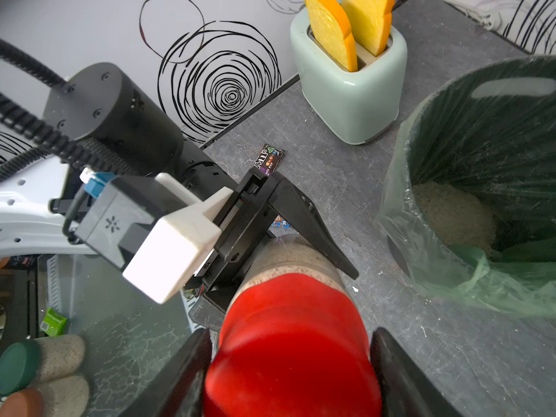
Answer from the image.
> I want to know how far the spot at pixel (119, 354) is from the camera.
Its depth is about 53.4 cm.
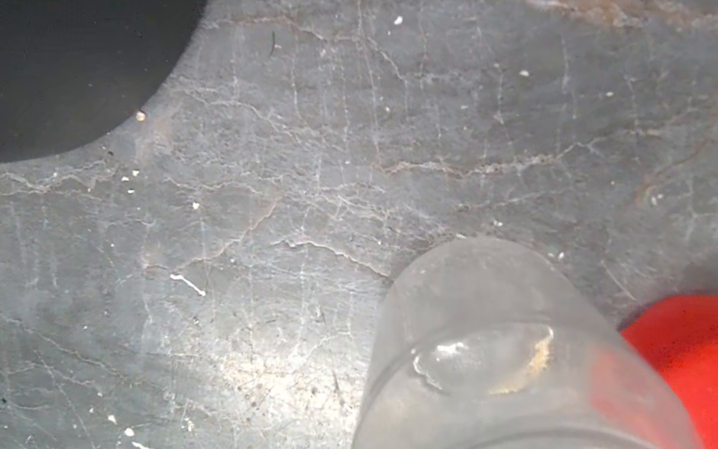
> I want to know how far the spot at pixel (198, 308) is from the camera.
Its depth is about 20.6 cm.
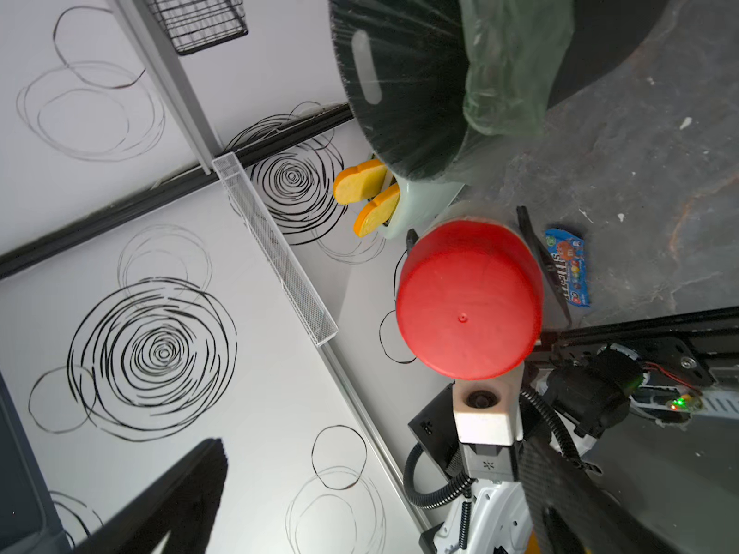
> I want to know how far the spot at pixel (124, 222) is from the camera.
Its depth is about 71.9 cm.
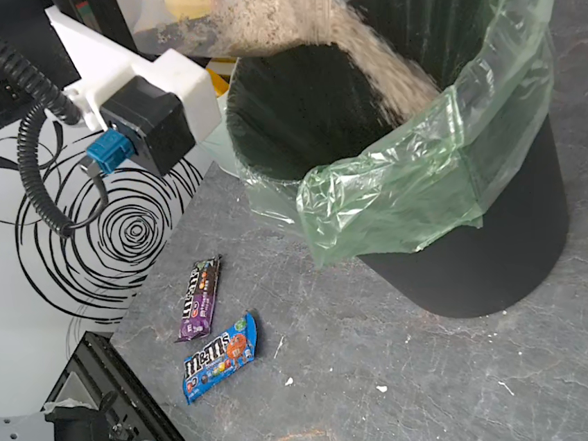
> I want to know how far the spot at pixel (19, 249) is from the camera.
Its depth is about 71.9 cm.
